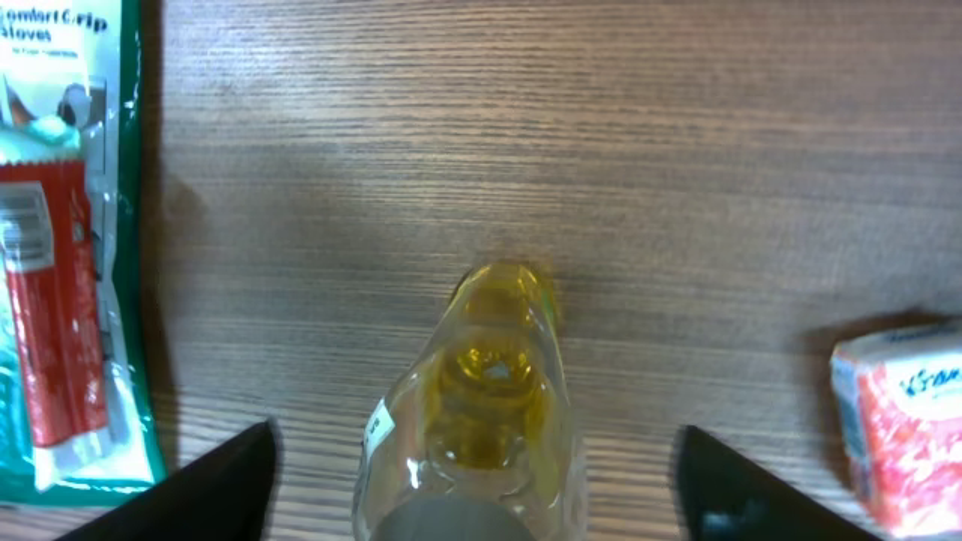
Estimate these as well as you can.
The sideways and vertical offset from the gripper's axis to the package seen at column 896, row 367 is 15.1 centimetres to the right and 3.3 centimetres down.
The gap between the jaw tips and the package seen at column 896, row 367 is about 17.0 centimetres.
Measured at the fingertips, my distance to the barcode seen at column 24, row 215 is 19.3 centimetres.
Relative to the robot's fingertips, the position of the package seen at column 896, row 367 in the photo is higher.
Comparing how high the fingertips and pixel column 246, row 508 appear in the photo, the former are higher.
